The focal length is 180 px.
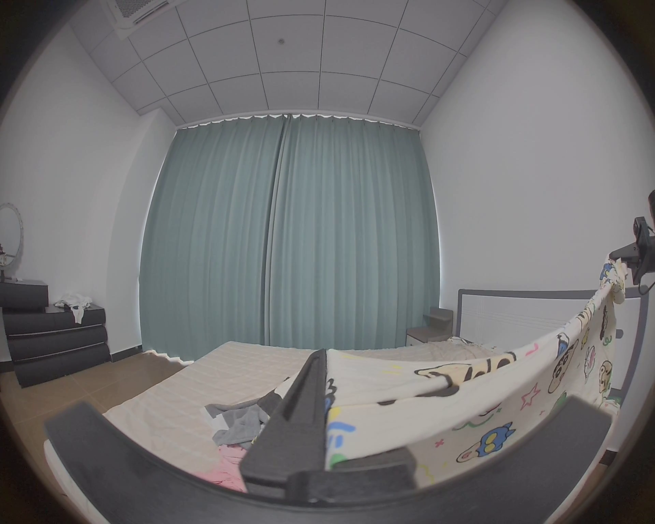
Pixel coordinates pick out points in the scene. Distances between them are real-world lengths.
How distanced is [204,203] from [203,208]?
53 millimetres

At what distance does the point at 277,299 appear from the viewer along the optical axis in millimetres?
1497

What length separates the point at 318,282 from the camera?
5.115 ft

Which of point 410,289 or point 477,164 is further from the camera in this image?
point 410,289

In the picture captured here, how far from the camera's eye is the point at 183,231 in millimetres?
1505

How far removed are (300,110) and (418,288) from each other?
2.443 m

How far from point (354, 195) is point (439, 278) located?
1.225 m

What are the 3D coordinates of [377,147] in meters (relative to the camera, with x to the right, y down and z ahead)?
(0.580, -1.320, 1.764)

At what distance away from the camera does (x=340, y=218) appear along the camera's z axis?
163.3 centimetres

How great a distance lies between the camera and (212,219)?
1541 mm

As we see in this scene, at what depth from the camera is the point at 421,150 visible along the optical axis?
181.1cm

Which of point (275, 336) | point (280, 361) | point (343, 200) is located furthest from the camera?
point (343, 200)

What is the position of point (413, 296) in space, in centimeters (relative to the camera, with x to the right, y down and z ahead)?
(87.5, 35.3, 166.2)

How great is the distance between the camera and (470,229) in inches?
48.23

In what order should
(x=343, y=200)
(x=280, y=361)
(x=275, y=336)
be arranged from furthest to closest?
(x=343, y=200) > (x=275, y=336) > (x=280, y=361)

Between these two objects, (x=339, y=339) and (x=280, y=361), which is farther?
(x=339, y=339)

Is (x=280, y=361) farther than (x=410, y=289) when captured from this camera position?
No

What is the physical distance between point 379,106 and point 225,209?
82.18 inches

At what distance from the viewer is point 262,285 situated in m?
1.512

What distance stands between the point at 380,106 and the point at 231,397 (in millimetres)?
2807

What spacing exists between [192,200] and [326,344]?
2011mm

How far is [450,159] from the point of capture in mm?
1381

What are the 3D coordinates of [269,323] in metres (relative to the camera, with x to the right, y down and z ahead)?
(-0.507, 0.543, 1.461)
